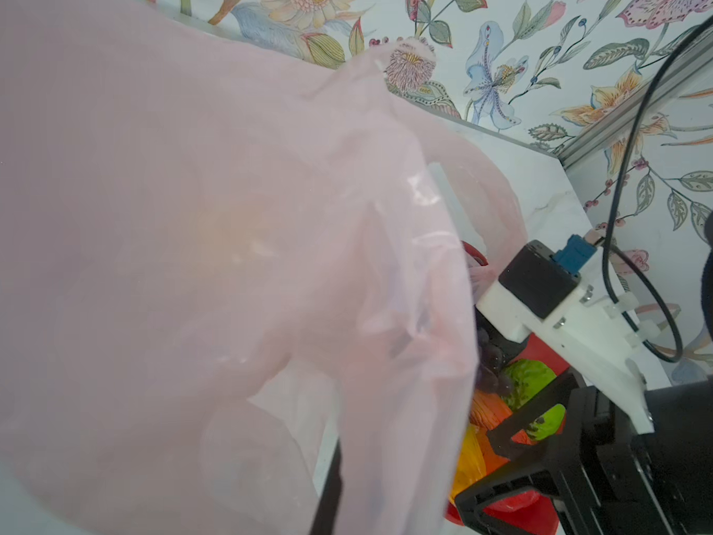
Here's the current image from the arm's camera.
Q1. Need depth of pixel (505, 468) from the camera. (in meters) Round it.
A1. Approximately 0.17 m

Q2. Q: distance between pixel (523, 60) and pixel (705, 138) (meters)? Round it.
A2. Approximately 0.35 m

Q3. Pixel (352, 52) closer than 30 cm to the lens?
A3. No

